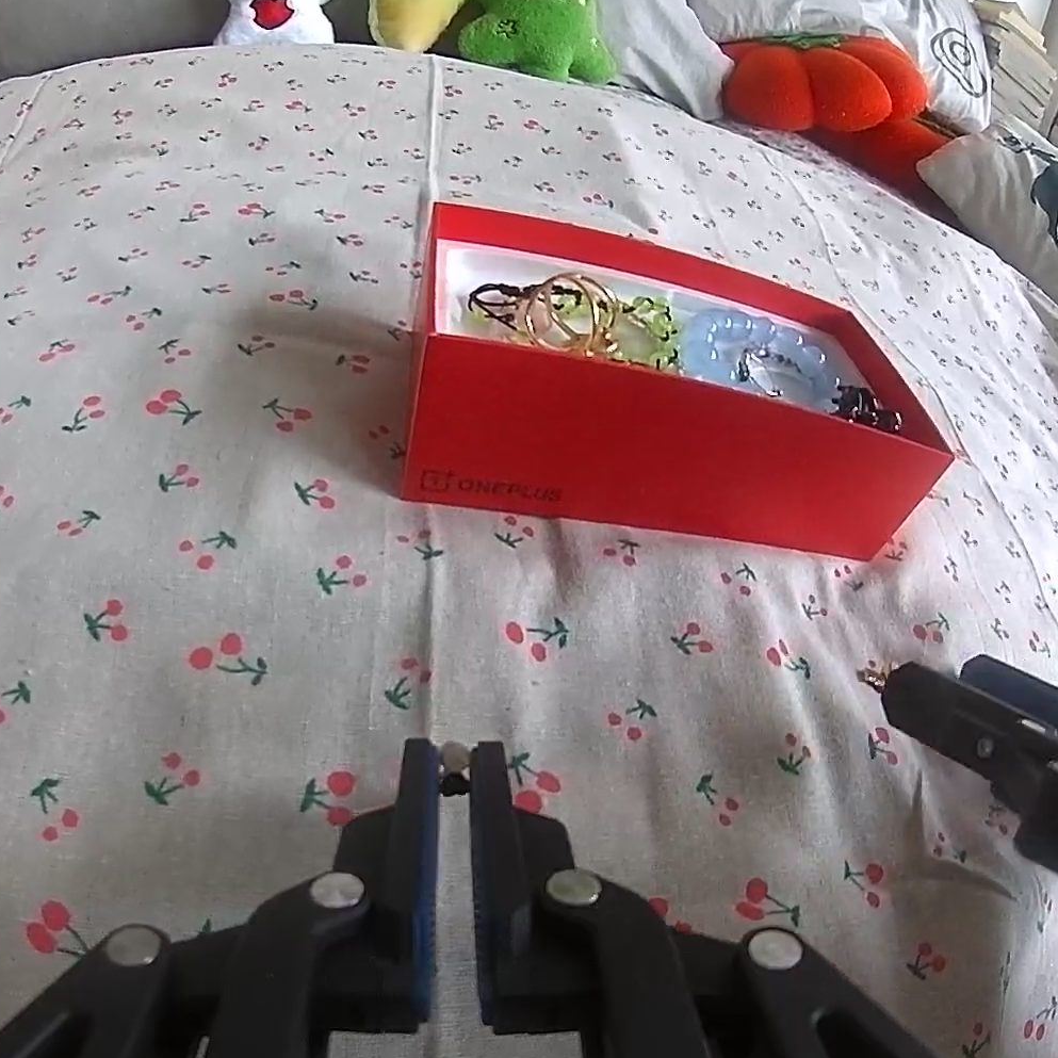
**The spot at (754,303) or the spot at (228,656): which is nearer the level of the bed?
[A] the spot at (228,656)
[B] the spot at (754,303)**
[A]

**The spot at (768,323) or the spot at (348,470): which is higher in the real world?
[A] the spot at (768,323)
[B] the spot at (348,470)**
[A]

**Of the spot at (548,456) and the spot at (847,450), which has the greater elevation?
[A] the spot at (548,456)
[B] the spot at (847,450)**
[B]

